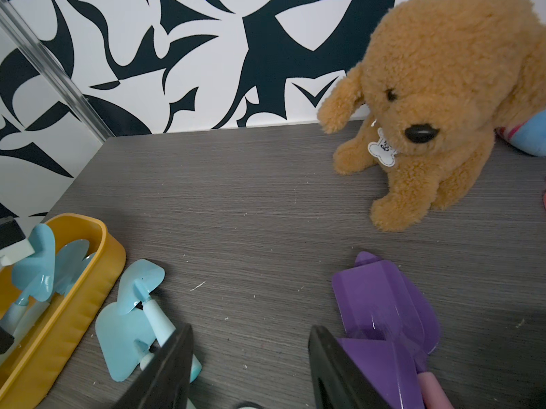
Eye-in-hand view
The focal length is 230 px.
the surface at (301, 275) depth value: 11.6 inches
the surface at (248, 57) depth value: 17.0 inches
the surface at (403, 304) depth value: 9.1 inches
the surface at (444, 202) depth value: 11.8 inches
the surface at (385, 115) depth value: 8.8 inches
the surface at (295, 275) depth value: 11.6 inches
